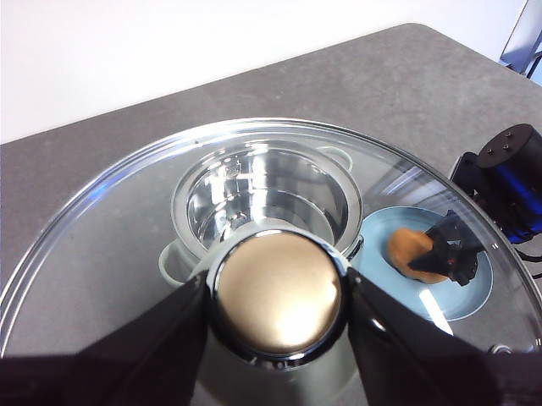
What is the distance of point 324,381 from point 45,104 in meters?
0.810

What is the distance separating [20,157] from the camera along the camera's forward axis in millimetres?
725

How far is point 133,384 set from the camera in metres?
0.073

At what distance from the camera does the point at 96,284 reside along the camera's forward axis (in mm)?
539

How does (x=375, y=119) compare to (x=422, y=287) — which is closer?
(x=422, y=287)

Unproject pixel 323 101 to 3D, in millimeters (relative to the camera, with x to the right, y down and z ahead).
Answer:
(102, -228, 856)

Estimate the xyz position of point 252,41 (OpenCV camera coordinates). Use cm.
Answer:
(-5.7, -37.9, 90.4)

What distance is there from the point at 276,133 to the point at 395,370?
156 millimetres

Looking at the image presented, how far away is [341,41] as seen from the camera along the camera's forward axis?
1050 millimetres

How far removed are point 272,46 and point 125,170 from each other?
0.835m

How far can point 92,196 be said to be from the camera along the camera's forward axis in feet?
0.603

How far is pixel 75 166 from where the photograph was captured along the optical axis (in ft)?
2.328

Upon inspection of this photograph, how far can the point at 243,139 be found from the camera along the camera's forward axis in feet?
0.711

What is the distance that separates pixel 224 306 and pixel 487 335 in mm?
511

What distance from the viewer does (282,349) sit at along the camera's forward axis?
10.2 cm

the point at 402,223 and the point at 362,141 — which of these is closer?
the point at 362,141

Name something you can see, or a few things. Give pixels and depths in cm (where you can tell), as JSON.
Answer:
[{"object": "plate", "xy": [476, 292], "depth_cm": 54.2}, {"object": "potato", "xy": [406, 247], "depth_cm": 54.3}, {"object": "glass lid", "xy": [102, 244]}, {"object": "open steamer", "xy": [263, 198]}]

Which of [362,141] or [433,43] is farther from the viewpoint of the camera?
[433,43]
